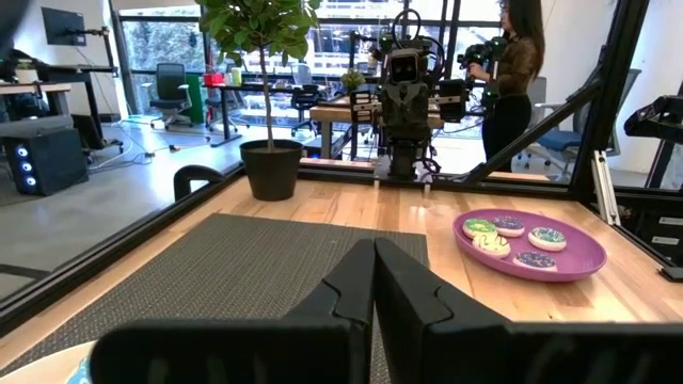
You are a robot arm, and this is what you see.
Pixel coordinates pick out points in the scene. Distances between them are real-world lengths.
[request] how far away is the point at [241, 166] from the point at [203, 270]
[reply] 0.401 meters
[request] What distance separates the point at [194, 85] from the camera?
[reply] 4.274 meters
[request] Camera-wise, the point at [241, 166] or the point at [651, 48], which is closer?
[reply] The point at [241, 166]
[request] In this picture, how far from the camera is the point at [41, 328]?
[reply] 0.318 meters
[request] Between the point at [171, 326] and the point at [448, 85], how much farther out is the latter?
[reply] 0.532 meters
[request] I'd like to know the distance between the point at [448, 85] and the point at [194, 85].
[reply] 4.390 meters
[request] Report the depth value at the point at [203, 270].
[reply] 0.416 meters
